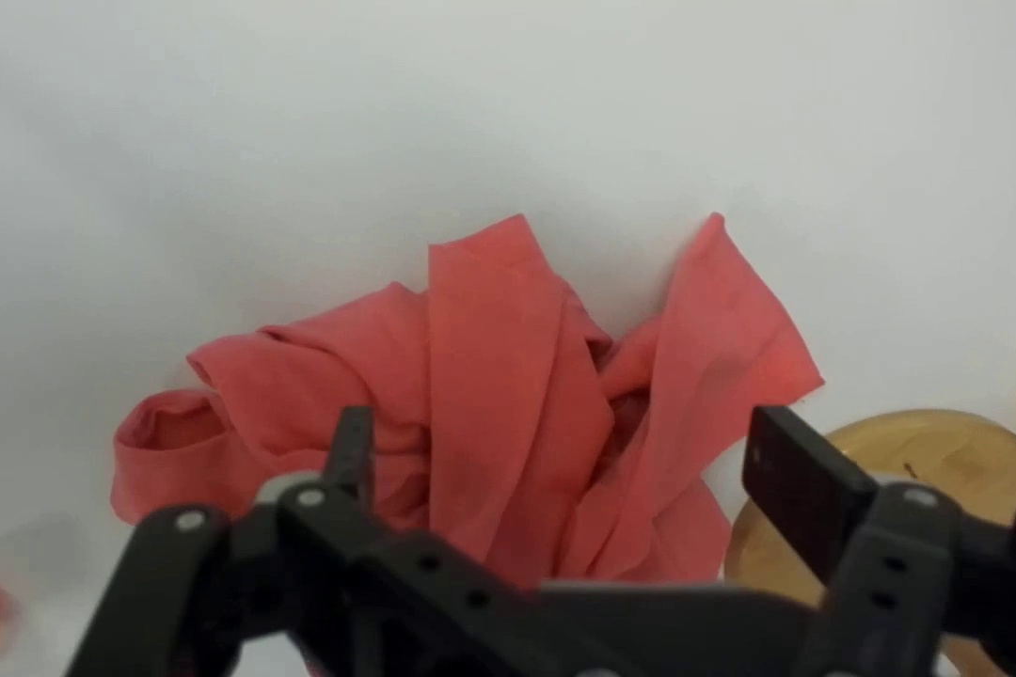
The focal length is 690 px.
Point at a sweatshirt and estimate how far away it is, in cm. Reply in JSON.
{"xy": [492, 358], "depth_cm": 25.9}
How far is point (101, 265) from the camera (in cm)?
29.0
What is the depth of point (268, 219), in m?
0.283
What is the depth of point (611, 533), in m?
0.254
